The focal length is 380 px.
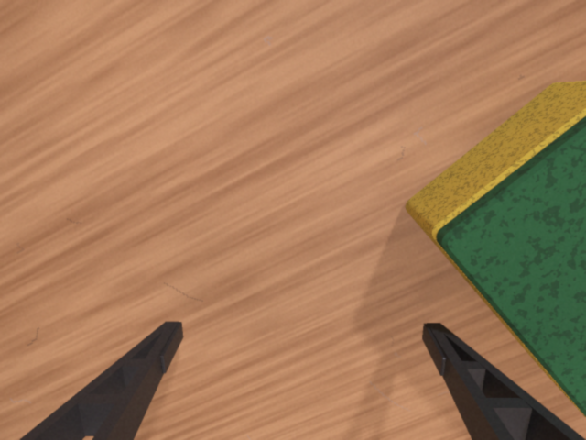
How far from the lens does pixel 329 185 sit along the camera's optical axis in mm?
123

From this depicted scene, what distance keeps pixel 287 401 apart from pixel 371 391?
33mm

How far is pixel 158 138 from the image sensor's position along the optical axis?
11.9cm

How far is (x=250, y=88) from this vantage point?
0.375 feet

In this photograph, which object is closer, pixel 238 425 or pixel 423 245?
pixel 423 245

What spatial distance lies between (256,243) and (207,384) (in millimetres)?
62

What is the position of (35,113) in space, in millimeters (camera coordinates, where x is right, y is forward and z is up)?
(-79, 117, 33)

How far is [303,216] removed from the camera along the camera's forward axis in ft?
0.414

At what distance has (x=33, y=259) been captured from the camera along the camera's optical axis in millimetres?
132

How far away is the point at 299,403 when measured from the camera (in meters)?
0.149

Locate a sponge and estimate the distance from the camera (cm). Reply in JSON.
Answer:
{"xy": [524, 228], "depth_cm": 9.0}

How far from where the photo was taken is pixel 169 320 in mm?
139

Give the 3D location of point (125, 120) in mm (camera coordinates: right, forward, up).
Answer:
(-51, 117, 31)

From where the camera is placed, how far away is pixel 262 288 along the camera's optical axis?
5.29 inches

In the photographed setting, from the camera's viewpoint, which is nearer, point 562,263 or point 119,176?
point 562,263

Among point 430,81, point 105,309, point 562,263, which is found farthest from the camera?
point 105,309

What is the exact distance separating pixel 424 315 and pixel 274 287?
2.17 inches

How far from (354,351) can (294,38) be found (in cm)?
10.8
